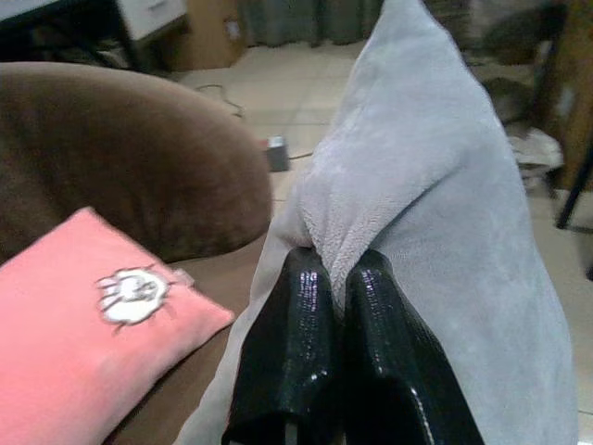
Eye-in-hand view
Which of the point at <212, 213> and the point at <145, 327> is at the greater distance from the camera? Format: JSON
Answer:
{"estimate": "point at <212, 213>"}
What's the camera's distance to the grey pillow at <435, 185>? Report lengths in cm. Format: JSON
Answer:
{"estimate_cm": 10.9}
Which has the larger distance to the camera, the point at <140, 391> or the point at <453, 69>? Format: JSON
Answer:
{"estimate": "point at <140, 391>"}
Is the point at <57, 298> less than 50 centimetres away from where the picture was taken? Format: JSON
Answer:
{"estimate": true}
Determine whether the point at <533, 298> is positioned at a distance of less than 5.9 centimetres from the camera. Format: JSON
Answer:
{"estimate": false}
What distance is the point at <322, 208> from the camera at? Report lengths in cm. Format: JSON
Answer:
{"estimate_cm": 10.0}
